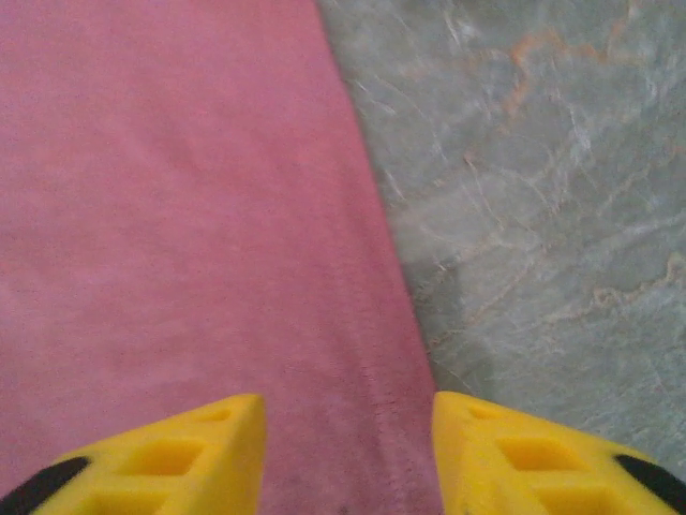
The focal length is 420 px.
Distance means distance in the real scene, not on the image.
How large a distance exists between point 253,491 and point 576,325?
0.10 metres

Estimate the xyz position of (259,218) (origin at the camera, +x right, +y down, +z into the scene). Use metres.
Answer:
(-0.030, -0.012, 0.145)

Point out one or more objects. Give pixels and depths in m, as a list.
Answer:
- maroon cloth (183, 215): 0.150 m

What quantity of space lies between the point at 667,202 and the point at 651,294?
0.03 metres

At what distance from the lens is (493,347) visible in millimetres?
130

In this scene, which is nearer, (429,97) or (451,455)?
(451,455)

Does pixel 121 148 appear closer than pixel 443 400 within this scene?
No

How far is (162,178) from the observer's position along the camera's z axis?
0.15 metres

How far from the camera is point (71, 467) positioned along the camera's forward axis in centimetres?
6.1

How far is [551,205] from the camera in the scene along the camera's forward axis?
13.1cm

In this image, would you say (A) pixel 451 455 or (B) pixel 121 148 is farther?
(B) pixel 121 148

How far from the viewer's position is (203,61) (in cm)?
15.5

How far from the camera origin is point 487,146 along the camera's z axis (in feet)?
0.45

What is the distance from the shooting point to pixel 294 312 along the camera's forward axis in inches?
5.50

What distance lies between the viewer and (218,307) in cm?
14.4

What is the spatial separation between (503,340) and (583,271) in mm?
32

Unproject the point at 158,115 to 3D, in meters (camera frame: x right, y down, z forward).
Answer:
(-0.071, -0.052, 0.156)

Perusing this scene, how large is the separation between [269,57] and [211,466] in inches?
5.37
